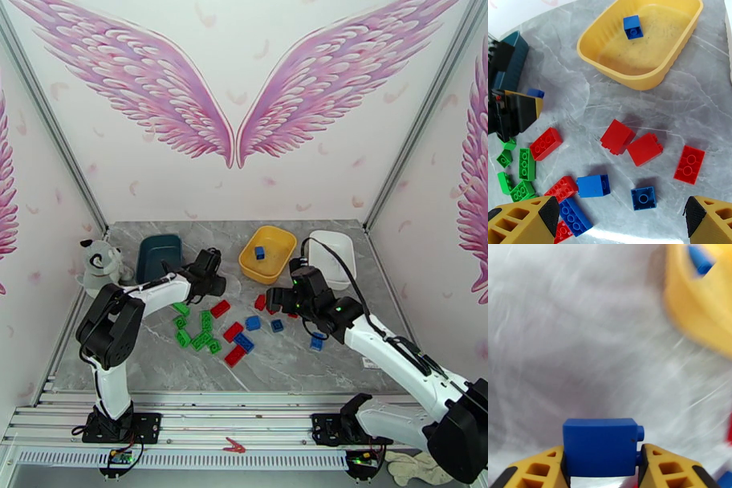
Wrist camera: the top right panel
The gap from the gripper tips to the small blue brick at [643, 198] is around 5.8 in.
